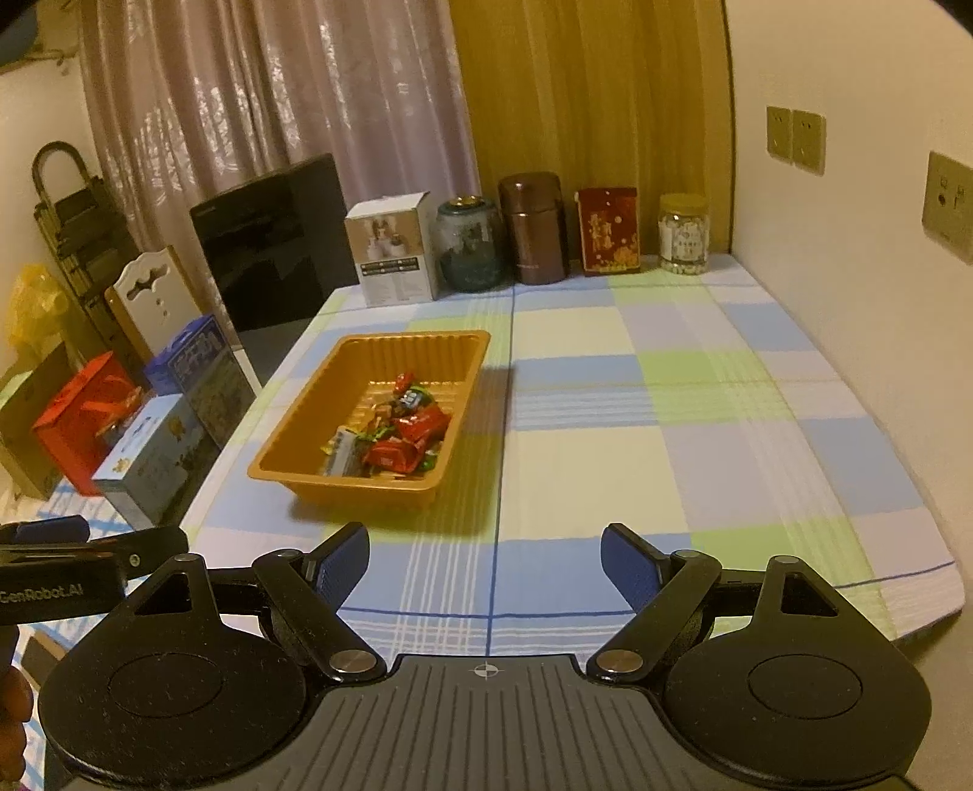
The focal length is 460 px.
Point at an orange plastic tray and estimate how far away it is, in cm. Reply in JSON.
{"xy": [359, 372], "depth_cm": 60.9}
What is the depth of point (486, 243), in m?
0.75
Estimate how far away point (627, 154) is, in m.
0.71
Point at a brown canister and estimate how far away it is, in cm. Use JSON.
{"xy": [532, 204], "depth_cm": 70.4}
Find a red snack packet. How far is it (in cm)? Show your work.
Location: (393, 454)
Edge pixels: (370, 448), (421, 460)
Apparent span = √((421 - 370)² + (460 - 448)²) = 52 px
True span ≈ 5.6 cm
Depth = focal length × true span / apparent span = 460 × 5.6 / 52 = 49.5 cm
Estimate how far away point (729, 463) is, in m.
0.41
